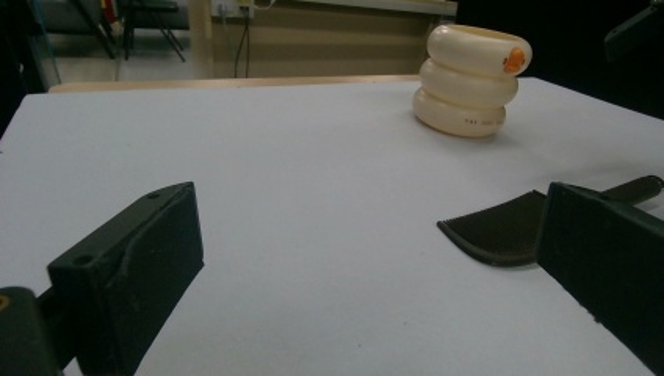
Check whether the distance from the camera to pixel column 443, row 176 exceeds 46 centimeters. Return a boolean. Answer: False
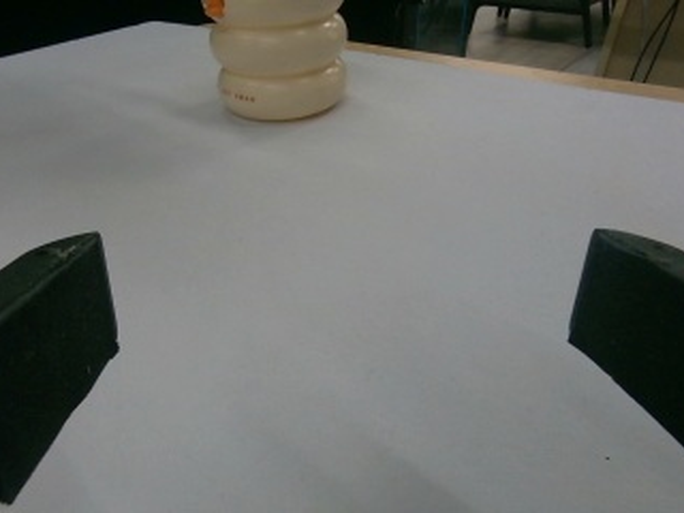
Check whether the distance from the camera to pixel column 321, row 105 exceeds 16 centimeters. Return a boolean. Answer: True
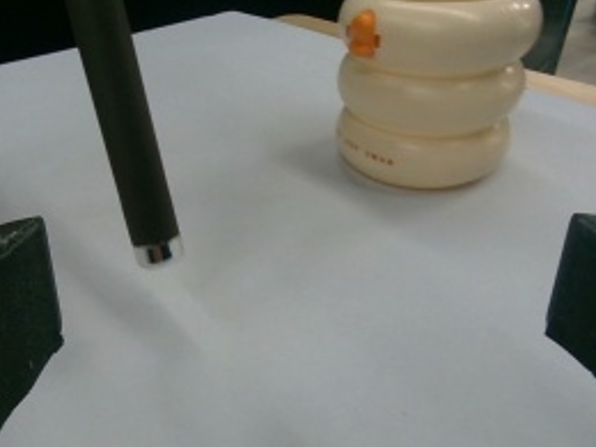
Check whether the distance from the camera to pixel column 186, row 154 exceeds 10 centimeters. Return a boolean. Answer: True
